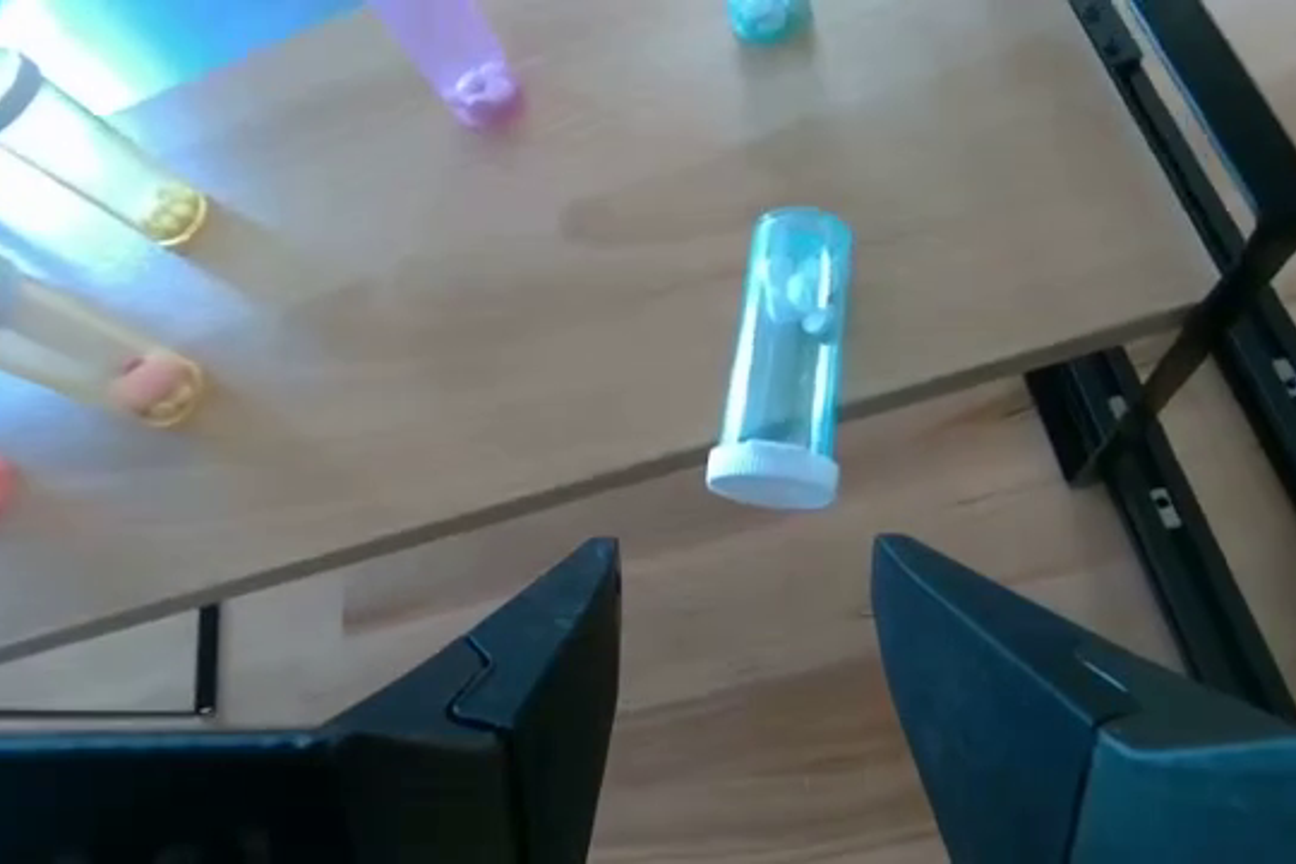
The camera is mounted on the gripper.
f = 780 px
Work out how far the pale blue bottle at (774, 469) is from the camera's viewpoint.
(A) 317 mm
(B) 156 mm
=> (B) 156 mm
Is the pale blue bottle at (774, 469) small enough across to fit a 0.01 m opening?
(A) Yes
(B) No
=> (B) No
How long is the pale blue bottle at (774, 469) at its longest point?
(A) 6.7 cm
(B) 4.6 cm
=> (A) 6.7 cm
